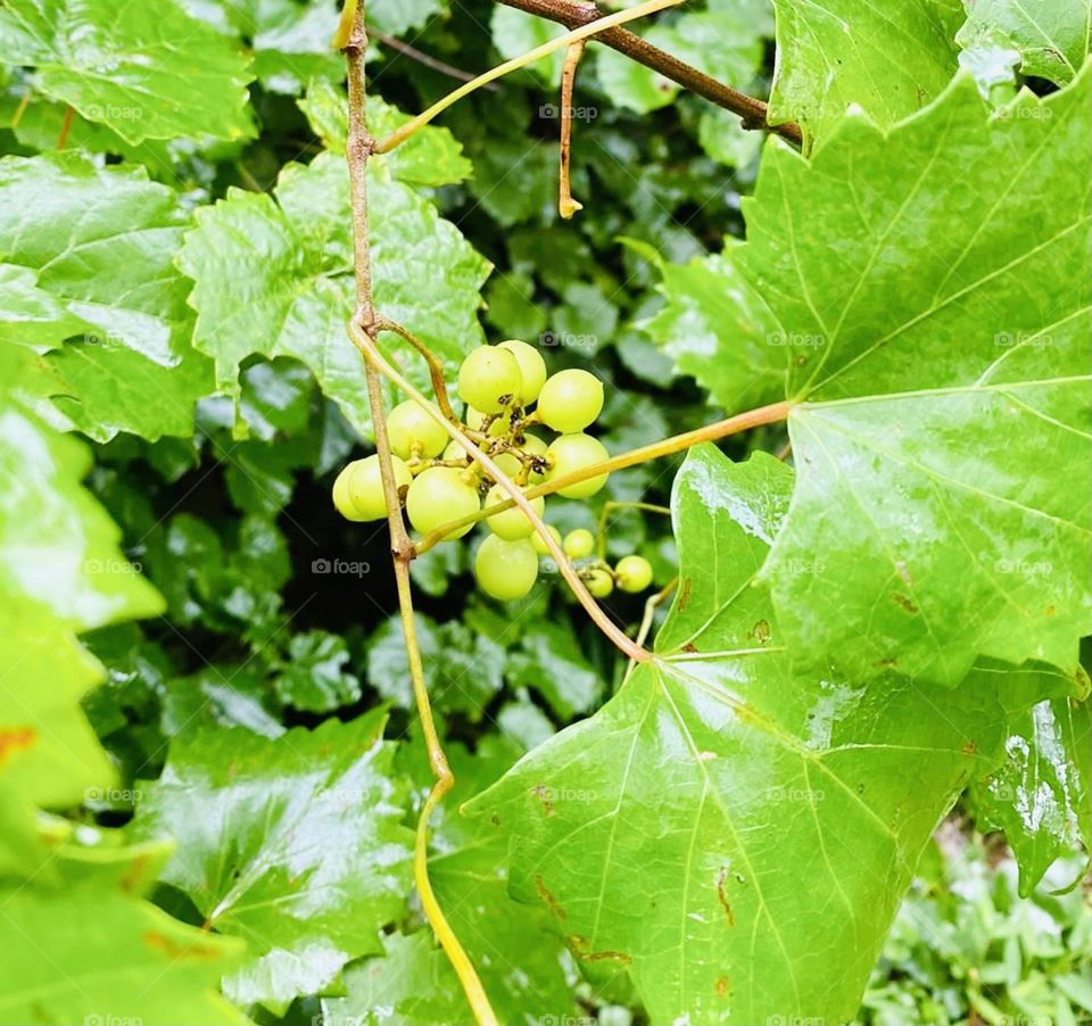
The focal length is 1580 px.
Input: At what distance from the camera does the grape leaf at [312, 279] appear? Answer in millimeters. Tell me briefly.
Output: Along the camera's viewing axis, the grape leaf at [312, 279] is 430 mm out.
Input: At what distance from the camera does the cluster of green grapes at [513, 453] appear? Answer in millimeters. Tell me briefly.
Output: Along the camera's viewing axis, the cluster of green grapes at [513, 453] is 360 mm out.
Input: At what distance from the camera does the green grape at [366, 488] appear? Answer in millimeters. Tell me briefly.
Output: Along the camera's viewing axis, the green grape at [366, 488] is 358 mm out.
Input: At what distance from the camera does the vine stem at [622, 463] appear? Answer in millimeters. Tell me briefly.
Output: Along the camera's viewing axis, the vine stem at [622, 463] is 323 mm out.
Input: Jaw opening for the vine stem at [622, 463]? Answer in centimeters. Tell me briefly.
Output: In reality, the vine stem at [622, 463] is 0.3 cm wide.
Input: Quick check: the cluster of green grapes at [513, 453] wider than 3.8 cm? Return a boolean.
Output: true
